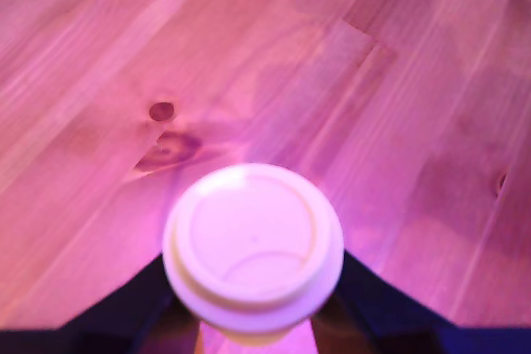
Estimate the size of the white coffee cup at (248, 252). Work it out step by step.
Actual size ≈ 3.2 cm
Opposite edges: (191, 310), (315, 186)
Size in the image = √((315 - 191)² + (310 - 186)²) = 175 px
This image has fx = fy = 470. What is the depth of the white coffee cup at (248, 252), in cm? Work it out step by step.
Depth = focal length · actual size / size in the image = 470 · 3.2 / 175 = 8.6 cm
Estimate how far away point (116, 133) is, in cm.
27.8
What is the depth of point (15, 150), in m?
0.266
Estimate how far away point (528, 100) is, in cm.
32.2
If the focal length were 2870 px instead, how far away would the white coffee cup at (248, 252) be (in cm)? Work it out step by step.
Depth = focal length · actual size / size in the image = 2870 · 3.2 / 175 = 52.5 cm
